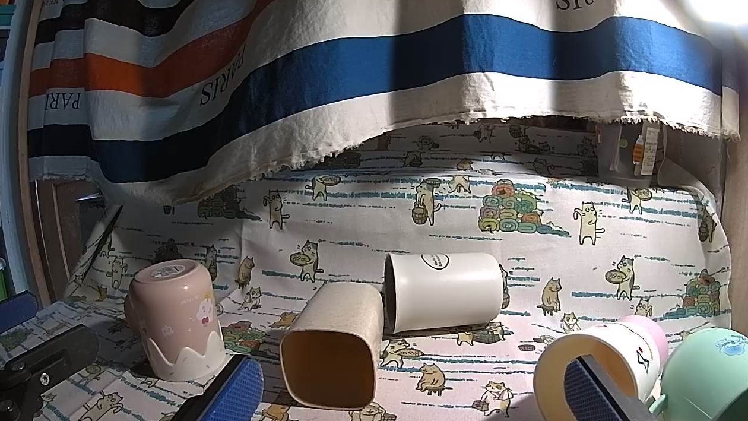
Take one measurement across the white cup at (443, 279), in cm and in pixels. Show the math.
True size ≈ 7.3 cm
Edge pixels: (443, 254), (444, 327)
Size in the image = √((444 − 443)² + (327 − 254)²) = 73 px
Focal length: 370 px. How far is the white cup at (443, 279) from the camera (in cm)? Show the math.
Depth = focal length × true size ÷ size in the image = 370 × 7.3 ÷ 73 = 37.0 cm
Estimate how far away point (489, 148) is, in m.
0.553
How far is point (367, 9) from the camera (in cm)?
31.9
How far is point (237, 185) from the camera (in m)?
0.458
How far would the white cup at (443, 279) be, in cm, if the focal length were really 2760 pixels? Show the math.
Depth = focal length × true size ÷ size in the image = 2760 × 7.3 ÷ 73 = 276.0 cm
